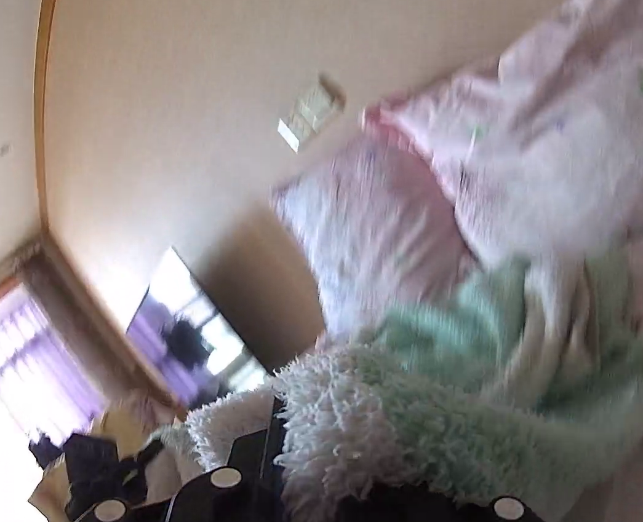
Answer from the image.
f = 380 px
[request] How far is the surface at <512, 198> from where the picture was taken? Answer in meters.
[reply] The depth is 0.50 meters.
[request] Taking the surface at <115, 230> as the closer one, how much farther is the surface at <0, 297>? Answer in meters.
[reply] Something like 0.95 meters.
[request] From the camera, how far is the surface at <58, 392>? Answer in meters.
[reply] It's roughly 2.96 meters from the lens.
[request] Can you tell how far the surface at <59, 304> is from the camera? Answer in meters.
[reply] Looks like 2.93 meters.
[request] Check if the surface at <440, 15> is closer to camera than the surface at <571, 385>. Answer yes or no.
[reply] no
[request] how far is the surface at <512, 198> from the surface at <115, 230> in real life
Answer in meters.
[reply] The distance is about 1.87 meters.
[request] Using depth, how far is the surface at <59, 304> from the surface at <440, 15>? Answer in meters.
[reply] It's about 3.66 meters.
